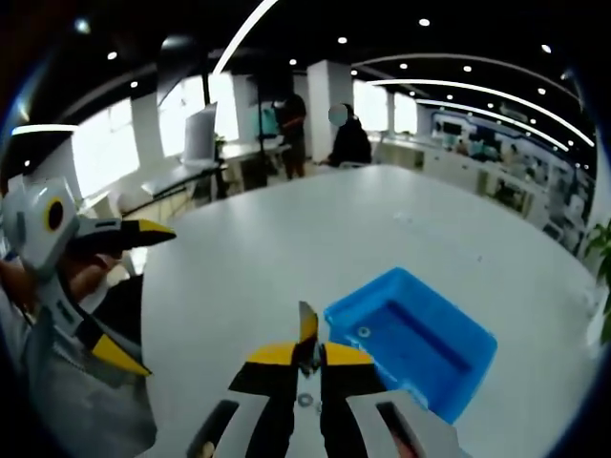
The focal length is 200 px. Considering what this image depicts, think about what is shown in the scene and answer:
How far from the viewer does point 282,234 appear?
1.419ft

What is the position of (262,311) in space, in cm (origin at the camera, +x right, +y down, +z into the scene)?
(-6.4, 9.5, 26.2)

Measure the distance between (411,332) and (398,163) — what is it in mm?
3637

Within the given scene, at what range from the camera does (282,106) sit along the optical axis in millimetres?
1897

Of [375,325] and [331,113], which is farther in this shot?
[331,113]

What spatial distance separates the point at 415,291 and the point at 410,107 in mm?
6324

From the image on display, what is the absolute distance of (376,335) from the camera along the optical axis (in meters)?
0.216

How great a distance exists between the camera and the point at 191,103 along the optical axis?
8.825 ft

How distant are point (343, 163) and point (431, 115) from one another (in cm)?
503.4

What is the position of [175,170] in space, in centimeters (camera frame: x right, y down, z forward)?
(-62.7, -34.0, 75.8)

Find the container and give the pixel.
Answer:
[430, 358]

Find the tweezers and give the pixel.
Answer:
[307, 329]

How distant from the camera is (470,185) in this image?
1738mm

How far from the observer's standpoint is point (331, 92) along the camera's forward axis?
284.6cm

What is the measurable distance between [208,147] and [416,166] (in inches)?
148.74

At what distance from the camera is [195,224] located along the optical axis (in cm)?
50.7

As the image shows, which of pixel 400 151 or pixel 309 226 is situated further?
pixel 400 151

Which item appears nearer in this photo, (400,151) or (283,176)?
(283,176)

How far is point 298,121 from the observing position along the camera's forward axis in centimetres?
208.1
